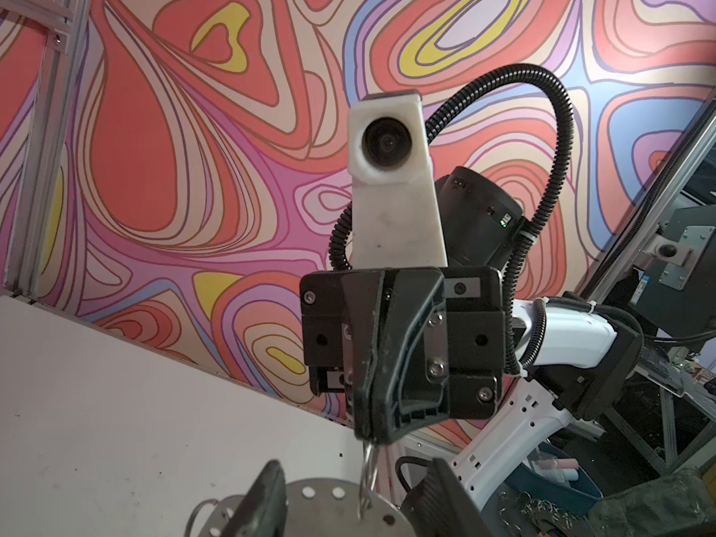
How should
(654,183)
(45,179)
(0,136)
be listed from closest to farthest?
1. (0,136)
2. (45,179)
3. (654,183)

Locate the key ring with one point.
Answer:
[367,481]

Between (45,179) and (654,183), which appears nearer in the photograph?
(45,179)

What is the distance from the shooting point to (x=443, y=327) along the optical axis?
179 millimetres

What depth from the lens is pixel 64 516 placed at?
15.92 inches

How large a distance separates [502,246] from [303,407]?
0.67 m

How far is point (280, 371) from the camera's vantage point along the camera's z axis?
0.78 meters

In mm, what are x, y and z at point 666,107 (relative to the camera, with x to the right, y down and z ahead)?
(539, -264, 643)

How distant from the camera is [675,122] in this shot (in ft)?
2.14

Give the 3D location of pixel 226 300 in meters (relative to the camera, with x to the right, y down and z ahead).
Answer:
(-0.264, 0.061, 0.726)

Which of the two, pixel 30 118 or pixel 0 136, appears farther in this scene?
pixel 30 118

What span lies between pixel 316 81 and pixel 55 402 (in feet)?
1.98

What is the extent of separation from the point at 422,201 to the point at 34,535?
0.52 metres

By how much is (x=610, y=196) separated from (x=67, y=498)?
941 millimetres

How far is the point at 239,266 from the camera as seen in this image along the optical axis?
703 mm

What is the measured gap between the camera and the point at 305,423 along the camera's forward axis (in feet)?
2.31

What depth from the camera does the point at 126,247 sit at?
68.9cm

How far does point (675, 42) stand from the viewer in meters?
0.61
